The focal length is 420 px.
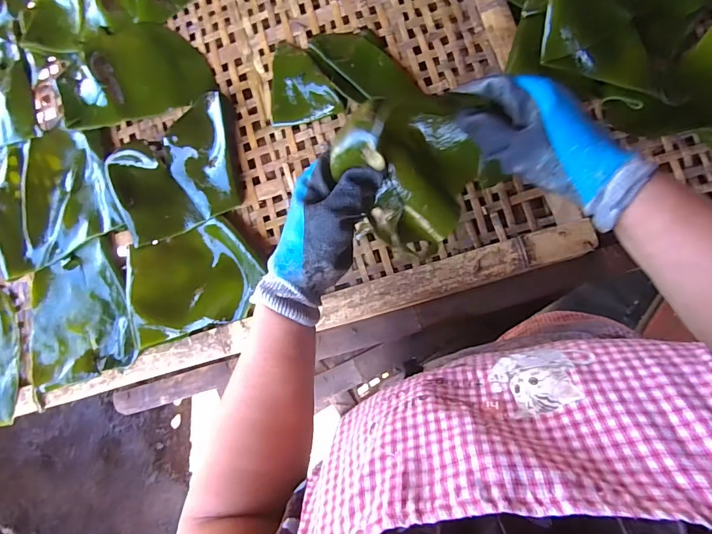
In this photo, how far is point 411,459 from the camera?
0.721 feet

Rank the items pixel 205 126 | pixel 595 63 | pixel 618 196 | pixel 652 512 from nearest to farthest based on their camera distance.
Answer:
pixel 652 512 → pixel 618 196 → pixel 595 63 → pixel 205 126

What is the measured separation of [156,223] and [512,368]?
0.48m

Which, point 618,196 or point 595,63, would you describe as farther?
point 595,63

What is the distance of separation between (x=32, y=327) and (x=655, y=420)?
0.72 metres

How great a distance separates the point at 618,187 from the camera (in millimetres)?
302

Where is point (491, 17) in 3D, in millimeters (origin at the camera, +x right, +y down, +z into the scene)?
(169, -314, 535)

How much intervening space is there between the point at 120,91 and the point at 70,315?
0.33 metres

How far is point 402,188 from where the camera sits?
0.37 meters

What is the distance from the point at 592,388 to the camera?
0.23 meters

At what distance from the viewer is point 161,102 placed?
1.941ft

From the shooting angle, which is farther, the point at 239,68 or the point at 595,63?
the point at 239,68

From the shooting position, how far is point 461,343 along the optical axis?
643mm

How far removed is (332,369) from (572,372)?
0.39 m

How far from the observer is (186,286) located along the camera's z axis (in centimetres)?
55.0

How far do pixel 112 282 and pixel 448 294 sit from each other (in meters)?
0.45

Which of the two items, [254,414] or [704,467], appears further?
[254,414]

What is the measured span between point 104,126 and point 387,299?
47.6 cm

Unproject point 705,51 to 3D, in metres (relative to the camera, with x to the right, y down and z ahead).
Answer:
(0.408, -0.251, 0.503)

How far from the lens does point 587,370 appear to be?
242 millimetres

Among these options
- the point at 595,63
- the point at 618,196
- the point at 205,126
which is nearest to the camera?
the point at 618,196

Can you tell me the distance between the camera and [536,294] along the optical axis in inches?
20.29

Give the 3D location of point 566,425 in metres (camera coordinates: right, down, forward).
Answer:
(0.109, 0.083, 0.223)
